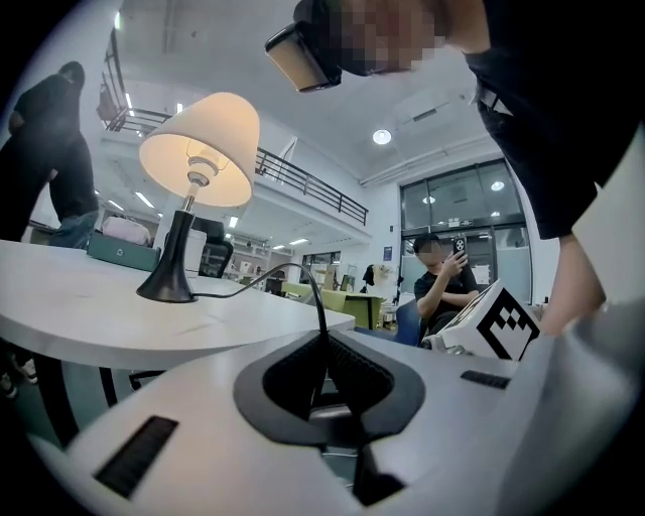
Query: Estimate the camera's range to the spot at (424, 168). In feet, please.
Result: Around 12.4 feet.
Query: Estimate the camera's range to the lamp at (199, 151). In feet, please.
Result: Around 0.6 feet.
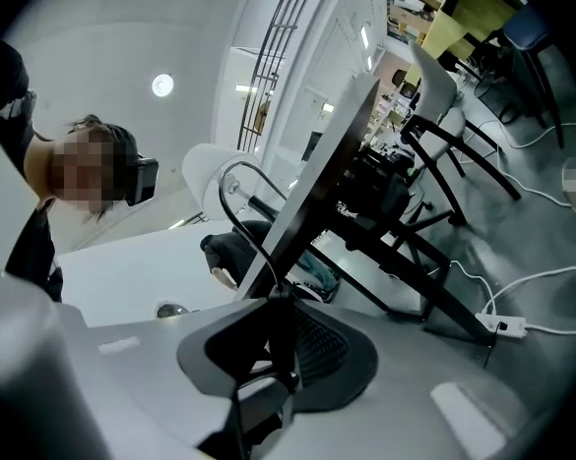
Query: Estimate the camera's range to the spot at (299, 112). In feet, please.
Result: Around 9.4 feet.
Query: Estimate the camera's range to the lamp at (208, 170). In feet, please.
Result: Around 1.0 feet.
